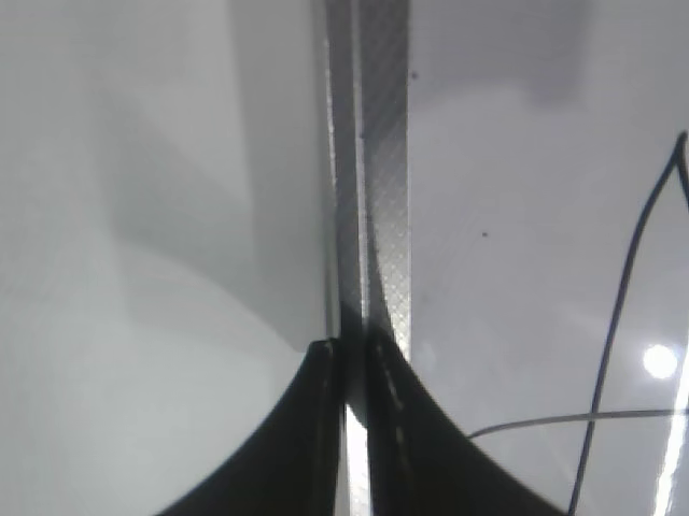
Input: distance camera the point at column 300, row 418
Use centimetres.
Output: 8.4
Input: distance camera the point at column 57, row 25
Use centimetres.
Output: 13.3
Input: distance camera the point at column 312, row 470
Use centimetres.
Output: 7.2
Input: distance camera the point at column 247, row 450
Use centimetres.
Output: 7.4
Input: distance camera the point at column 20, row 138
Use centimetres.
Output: 14.3
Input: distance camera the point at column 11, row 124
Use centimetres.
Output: 14.2
